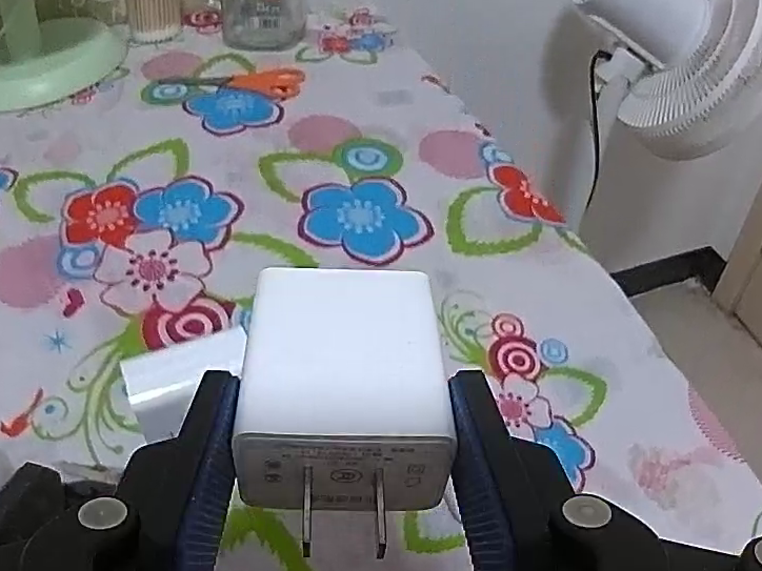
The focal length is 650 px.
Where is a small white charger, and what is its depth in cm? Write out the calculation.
Location: (344, 405)
Opposite edges: (237, 409), (451, 415)
Span in the image = √((451 − 237)² + (415 − 409)²) = 214 px
Physical span ≈ 3.7 cm
Distance from the camera = focal length × physical span ÷ span in the image = 650 × 3.7 ÷ 214 = 11.2 cm
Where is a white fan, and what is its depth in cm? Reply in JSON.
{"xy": [701, 39], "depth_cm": 64.3}
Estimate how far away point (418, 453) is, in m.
0.106
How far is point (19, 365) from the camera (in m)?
0.304
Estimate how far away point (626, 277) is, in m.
1.289
